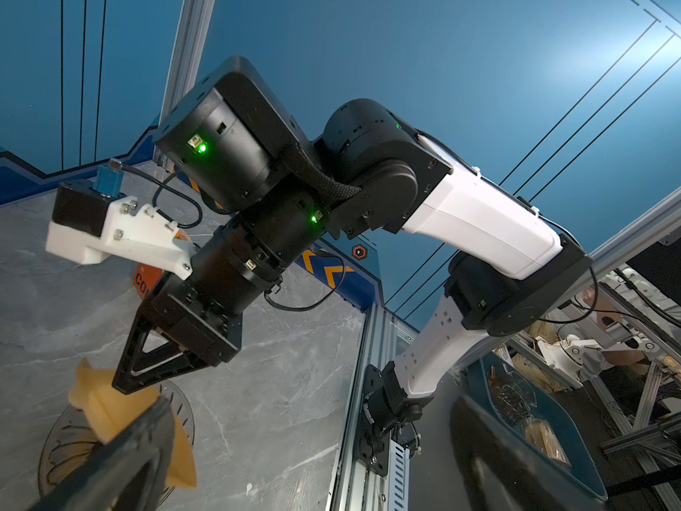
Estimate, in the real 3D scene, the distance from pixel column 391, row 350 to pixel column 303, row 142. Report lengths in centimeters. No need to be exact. ~68 centimeters
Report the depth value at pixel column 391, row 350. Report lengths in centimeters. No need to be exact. 77 centimeters, roughly.
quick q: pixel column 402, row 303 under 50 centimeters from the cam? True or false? false
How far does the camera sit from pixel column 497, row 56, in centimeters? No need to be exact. Roughly 56 centimeters from the viewpoint.
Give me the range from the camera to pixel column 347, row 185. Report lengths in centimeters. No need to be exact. About 18 centimeters from the camera.
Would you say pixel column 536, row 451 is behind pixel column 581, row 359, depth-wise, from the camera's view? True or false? false
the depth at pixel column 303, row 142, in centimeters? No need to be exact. About 18 centimeters from the camera.
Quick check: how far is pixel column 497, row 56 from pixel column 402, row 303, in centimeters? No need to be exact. Best guess: 57 centimeters.
